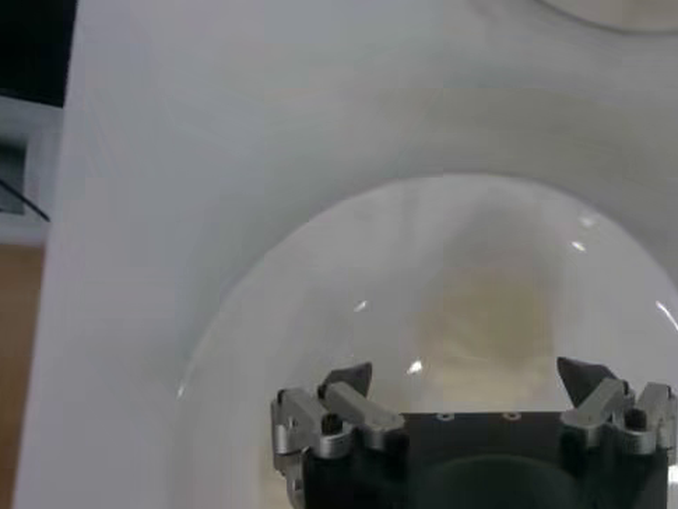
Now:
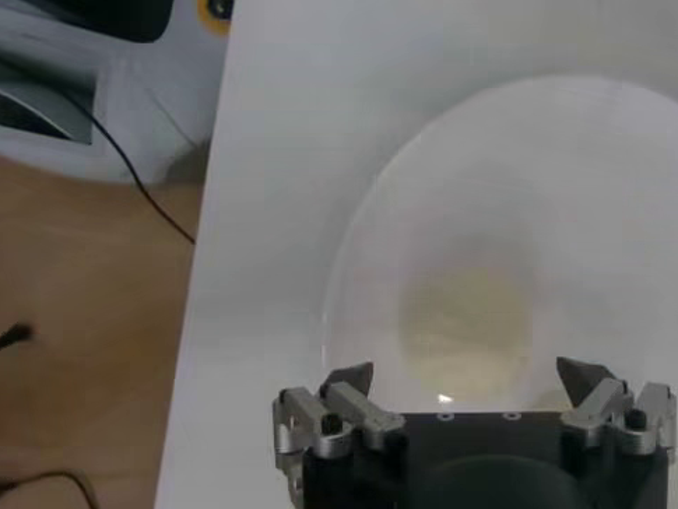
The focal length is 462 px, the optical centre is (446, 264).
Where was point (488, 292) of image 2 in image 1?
hidden
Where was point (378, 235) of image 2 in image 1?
[231, 366]
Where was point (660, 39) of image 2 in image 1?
[550, 120]
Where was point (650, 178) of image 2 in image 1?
[545, 273]
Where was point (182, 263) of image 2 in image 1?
hidden
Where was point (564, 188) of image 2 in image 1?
[447, 292]
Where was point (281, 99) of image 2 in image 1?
[122, 220]
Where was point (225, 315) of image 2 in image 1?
[68, 462]
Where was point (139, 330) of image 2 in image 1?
hidden
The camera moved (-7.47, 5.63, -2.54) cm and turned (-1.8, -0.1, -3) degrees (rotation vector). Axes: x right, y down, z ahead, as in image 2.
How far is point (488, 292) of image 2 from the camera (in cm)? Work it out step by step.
Match in image 1: hidden, so can't triangulate
Estimated depth ≈ 29.2 cm
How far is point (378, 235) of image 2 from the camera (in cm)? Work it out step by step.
Match in image 1: (231, 366)
Lens distortion: small
Corrected for the turn = (231, 366) rotated by (1.8, 0.1, 3) degrees = (229, 340)
Parallax in x = 229 - 378 = -149 px
Pixels from centre = 229 - 446 = -217 px
Depth = (focal length · move right - pixels from centre · move ahead) / parallax = (462 · (-7.47) - (-217) · (-2.54)) / (-149) = (-3451.14 - 551.18) / (-149) = -4002.32 / (-149) = 26.9 cm
